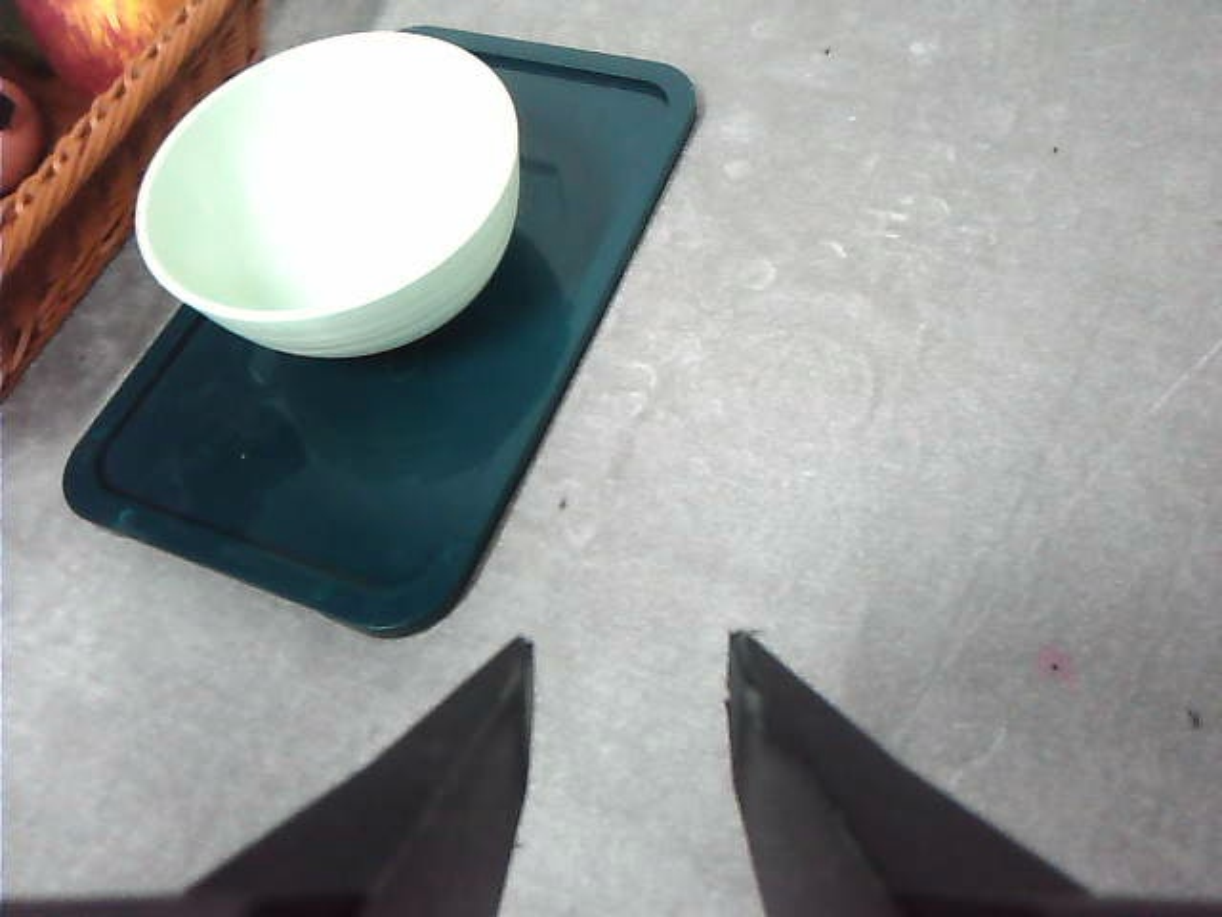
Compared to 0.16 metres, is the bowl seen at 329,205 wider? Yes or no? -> no
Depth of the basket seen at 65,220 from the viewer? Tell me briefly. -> In this image, the depth of the basket seen at 65,220 is roughly 0.333 metres.
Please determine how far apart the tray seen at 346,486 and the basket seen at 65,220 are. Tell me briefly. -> From the tray seen at 346,486 to the basket seen at 65,220 it is 0.158 metres.
